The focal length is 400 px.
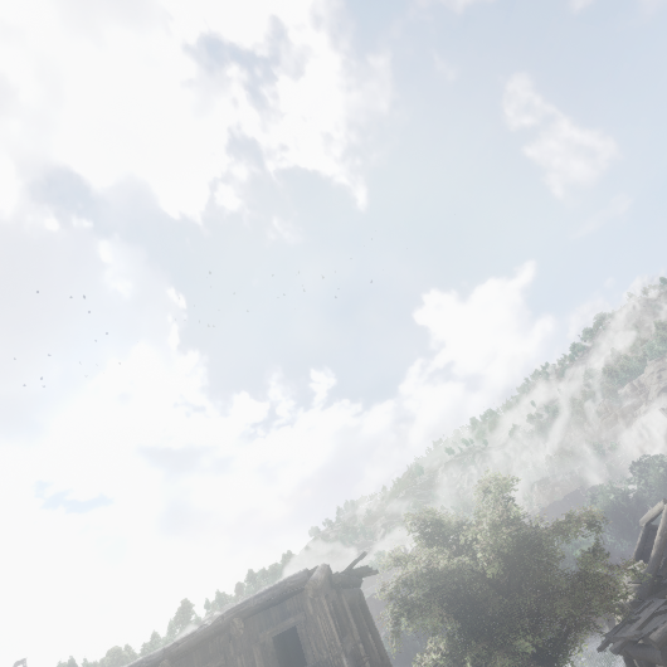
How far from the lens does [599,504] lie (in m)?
54.7

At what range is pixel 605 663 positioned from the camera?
3910 cm

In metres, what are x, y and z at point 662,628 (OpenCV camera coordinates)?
(12.46, 11.05, 15.44)

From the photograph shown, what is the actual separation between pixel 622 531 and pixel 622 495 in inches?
185

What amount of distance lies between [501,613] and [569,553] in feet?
153

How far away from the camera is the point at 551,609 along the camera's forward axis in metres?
21.9

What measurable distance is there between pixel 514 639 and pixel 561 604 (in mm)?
3494

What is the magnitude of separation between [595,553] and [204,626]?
19.6m

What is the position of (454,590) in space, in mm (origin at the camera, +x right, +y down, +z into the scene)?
(6031, 12479, 20324)

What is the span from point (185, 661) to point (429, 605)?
45.0ft

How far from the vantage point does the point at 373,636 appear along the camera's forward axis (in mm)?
16615

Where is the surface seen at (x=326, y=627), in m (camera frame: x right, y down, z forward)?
(-0.13, 7.88, 11.46)

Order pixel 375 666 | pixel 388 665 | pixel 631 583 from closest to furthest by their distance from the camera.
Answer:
pixel 375 666, pixel 388 665, pixel 631 583

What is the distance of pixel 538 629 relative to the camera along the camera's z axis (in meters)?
20.2

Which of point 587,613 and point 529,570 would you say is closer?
point 587,613

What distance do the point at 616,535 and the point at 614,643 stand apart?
50.4 metres

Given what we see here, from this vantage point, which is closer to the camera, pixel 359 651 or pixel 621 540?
pixel 359 651

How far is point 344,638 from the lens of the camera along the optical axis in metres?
12.4

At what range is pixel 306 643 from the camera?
11.4m

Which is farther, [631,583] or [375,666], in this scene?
[631,583]

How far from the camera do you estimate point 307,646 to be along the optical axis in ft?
37.1

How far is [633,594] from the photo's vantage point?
21415mm

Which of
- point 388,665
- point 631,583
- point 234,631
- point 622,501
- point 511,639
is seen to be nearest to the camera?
point 234,631
